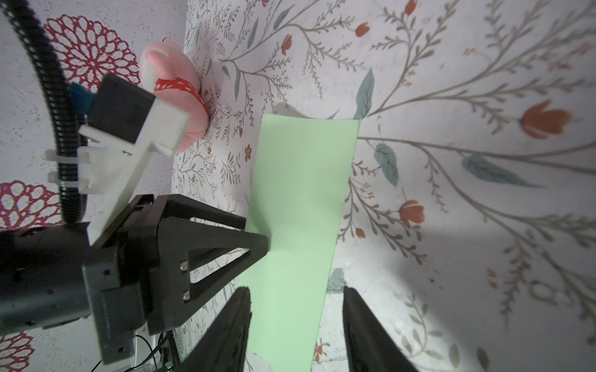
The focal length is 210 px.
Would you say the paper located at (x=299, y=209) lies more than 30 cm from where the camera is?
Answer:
nope
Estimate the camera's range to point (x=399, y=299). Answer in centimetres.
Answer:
10.3 cm
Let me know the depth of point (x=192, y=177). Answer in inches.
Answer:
15.4 in
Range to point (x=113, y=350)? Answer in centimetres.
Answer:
10.9 cm
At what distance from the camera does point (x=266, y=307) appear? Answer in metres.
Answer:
0.187 m
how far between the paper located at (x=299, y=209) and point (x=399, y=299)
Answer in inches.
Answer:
3.2 in
